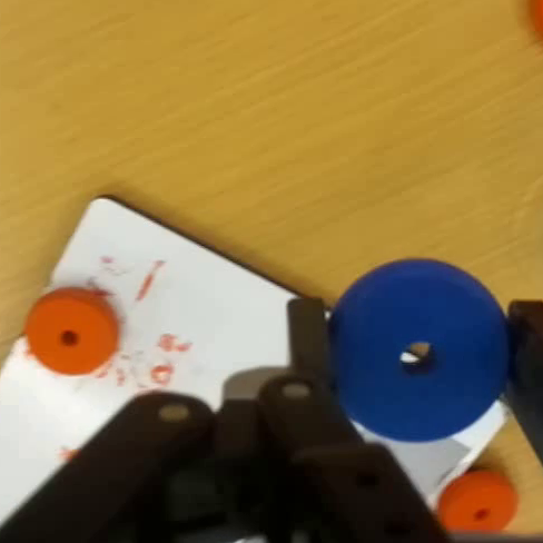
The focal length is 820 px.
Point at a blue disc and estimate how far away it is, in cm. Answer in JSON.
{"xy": [418, 337], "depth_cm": 16.5}
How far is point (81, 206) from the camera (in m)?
0.325
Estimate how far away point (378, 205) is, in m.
0.325
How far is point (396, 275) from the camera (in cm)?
16.6
